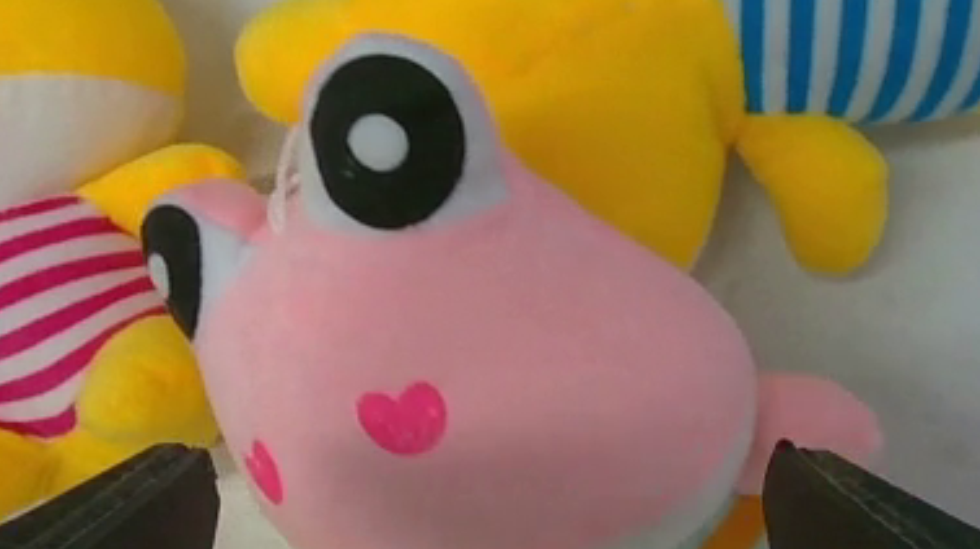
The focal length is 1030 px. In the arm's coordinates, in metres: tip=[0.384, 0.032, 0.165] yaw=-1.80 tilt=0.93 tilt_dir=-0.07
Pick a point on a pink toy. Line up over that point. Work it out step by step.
Pink toy: at (491, 413)
Where the gripper would land: (505, 440)
Gap right in the image: about -0.002 m
Gap up in the image: about 0.005 m
Image right, in the arm's axes = (cos(yaw), sin(yaw)) = (cos(-1.80), sin(-1.80)) = (-0.227, -0.974)
Image up, in the arm's axes = (-sin(yaw), cos(yaw)) = (0.974, -0.227)
Move = gap right * image right + gap up * image up = -0.002 * (-0.227, -0.974) + 0.005 * (0.974, -0.227) = (0.005, 0.001) m
New position = tip + move = (0.384, 0.032) + (0.005, 0.001) = (0.389, 0.033) m
Length of the move = sqrt(0.005^2 + 0.001^2) = 0.005 m
Lined up before the move (within 0.02 m)? 0.005 < 0.02, so yes
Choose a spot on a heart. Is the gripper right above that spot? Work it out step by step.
Heart: at (405, 425)
Where the gripper would land: (505, 440)
Gap right in the image: about -0.017 m
Gap up in the image: about 0.002 m
Image right, in the arm's axes = (cos(yaw), sin(yaw)) = (cos(-1.80), sin(-1.80)) = (-0.227, -0.974)
Image up, in the arm's axes = (-sin(yaw), cos(yaw)) = (0.974, -0.227)
Move = gap right * image right + gap up * image up = -0.017 * (-0.227, -0.974) + 0.002 * (0.974, -0.227) = (0.006, 0.016) m
New position = tip + move = (0.384, 0.032) + (0.006, 0.016) = (0.390, 0.048) m
Length of the move = sqrt(0.006^2 + 0.016^2) = 0.017 m
Lined up (within 0.02 m)? 0.017 < 0.02, so yes
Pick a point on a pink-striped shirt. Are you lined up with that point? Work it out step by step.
Pink-striped shirt: at (24, 291)
Where the gripper would land: (505, 440)
Gap right in the image: about -0.143 m
Gap up in the image: about 0.032 m
Image right, in the arm's axes = (cos(yaw), sin(yaw)) = (cos(-1.80), sin(-1.80)) = (-0.227, -0.974)
Image up, in the arm's axes = (-sin(yaw), cos(yaw)) = (0.974, -0.227)
Move = gap right * image right + gap up * image up = -0.143 * (-0.227, -0.974) + 0.032 * (0.974, -0.227) = (0.064, 0.132) m
New position = tip + move = (0.384, 0.032) + (0.064, 0.132) = (0.448, 0.164) m
Length of the move = sqrt(0.064^2 + 0.132^2) = 0.147 m
Lined up (within 0.02 m)? 0.147 >= 0.02, so no
